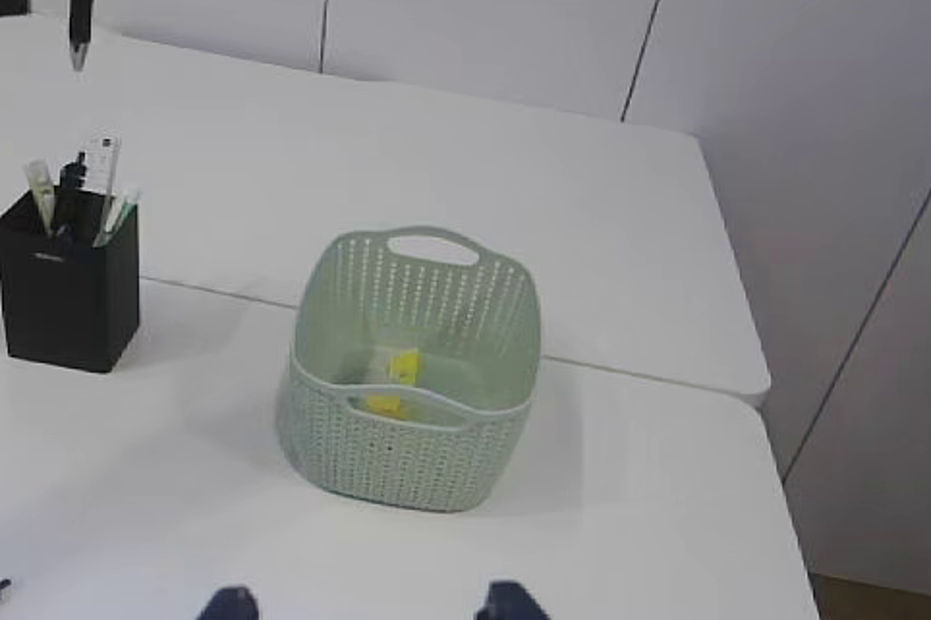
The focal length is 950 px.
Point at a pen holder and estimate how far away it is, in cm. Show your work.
Position in the image: (70, 296)
Edges: (0, 282), (138, 282)
Size in pixels = 138 - 0 = 138 px
True size: about 9.3 cm
Distance from the camera = focal length * true size / size in pixels = 950 * 9.3 / 138 = 64.0 cm
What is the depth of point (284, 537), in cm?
56.7
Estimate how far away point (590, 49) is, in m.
1.16
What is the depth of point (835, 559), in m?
1.57
